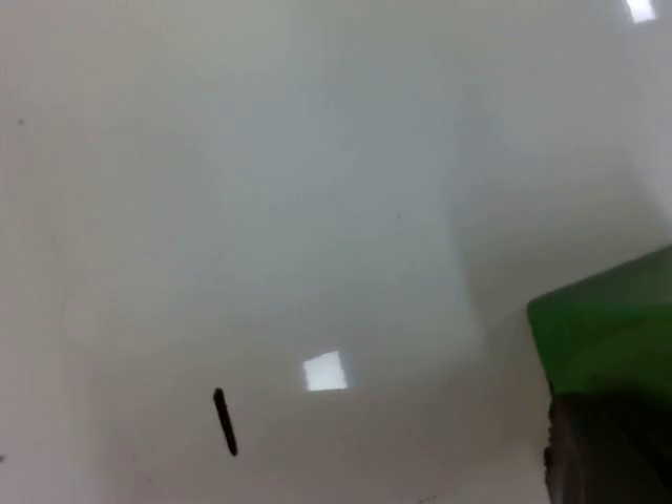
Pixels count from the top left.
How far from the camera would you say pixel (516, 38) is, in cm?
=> 15.0 centimeters
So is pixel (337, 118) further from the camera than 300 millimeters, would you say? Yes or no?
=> no
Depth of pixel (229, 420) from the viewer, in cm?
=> 12.0 centimeters
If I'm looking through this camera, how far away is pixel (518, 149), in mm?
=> 147 millimeters
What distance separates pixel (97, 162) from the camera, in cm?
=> 11.6 centimeters
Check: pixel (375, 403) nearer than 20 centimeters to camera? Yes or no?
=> yes
